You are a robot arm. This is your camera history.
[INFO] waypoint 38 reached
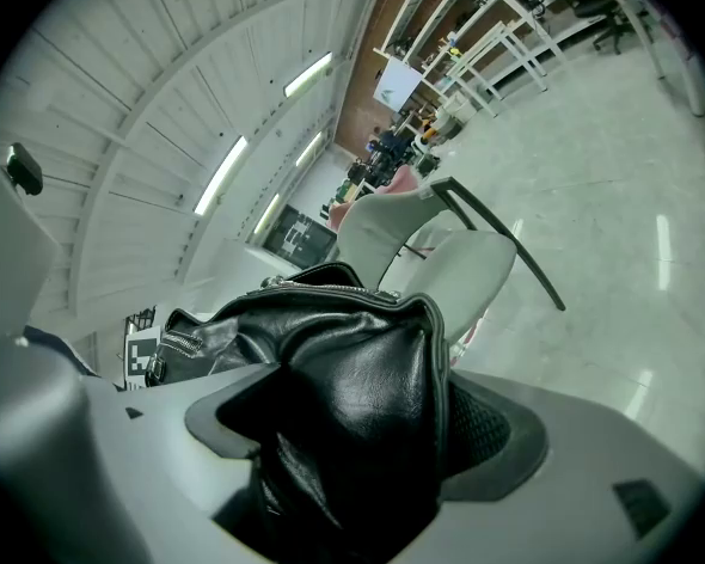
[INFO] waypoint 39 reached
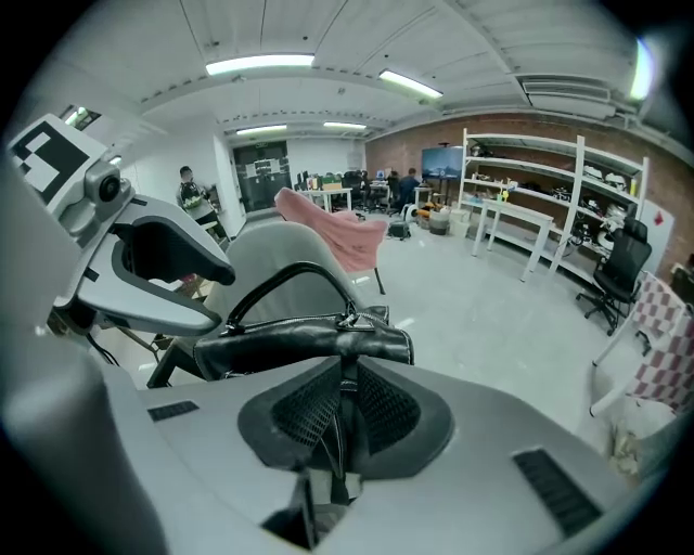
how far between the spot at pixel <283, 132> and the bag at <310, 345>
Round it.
Approximately 5.6 metres
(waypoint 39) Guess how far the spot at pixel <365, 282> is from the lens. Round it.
Approximately 1.5 metres
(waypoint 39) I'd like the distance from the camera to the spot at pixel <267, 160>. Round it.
Approximately 4.1 metres
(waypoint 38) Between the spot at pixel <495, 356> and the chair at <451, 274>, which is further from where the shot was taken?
The spot at pixel <495, 356>
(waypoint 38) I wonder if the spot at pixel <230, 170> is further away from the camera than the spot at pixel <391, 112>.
No
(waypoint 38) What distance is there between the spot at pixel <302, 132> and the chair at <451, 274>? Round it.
Approximately 5.3 metres
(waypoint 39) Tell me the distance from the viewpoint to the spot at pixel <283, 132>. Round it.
Approximately 3.6 metres
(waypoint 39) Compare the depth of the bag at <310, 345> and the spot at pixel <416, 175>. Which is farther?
The spot at pixel <416, 175>
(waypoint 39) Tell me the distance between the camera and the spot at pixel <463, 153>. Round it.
Approximately 2.3 metres
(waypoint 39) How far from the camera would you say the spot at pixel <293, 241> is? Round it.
Approximately 0.4 metres
